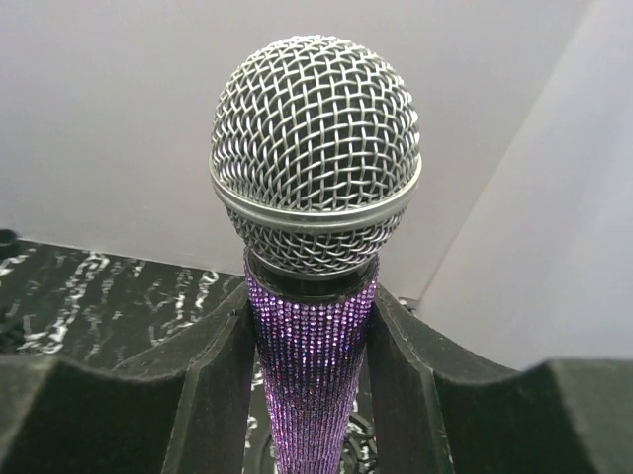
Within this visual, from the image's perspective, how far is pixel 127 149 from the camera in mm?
598

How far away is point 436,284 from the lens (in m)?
0.725

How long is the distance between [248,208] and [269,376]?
0.079m

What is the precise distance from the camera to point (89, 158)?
61.2 cm

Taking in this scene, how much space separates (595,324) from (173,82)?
0.566 meters

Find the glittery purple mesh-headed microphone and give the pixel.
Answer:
(314, 168)

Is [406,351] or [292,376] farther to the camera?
[292,376]

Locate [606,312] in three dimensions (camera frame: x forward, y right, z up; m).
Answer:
(0.340, 0.257, -0.063)

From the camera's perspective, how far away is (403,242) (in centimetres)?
69.8

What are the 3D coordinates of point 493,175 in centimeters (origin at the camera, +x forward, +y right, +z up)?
(58.6, 26.7, 10.0)

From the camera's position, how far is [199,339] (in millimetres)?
89

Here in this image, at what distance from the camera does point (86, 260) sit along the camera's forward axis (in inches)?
28.35

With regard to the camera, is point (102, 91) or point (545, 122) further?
point (102, 91)

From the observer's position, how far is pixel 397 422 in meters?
0.092

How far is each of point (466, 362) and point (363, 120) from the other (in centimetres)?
5.0

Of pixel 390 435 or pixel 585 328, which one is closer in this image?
pixel 390 435

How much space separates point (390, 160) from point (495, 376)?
4.3cm

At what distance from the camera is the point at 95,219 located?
69.6cm
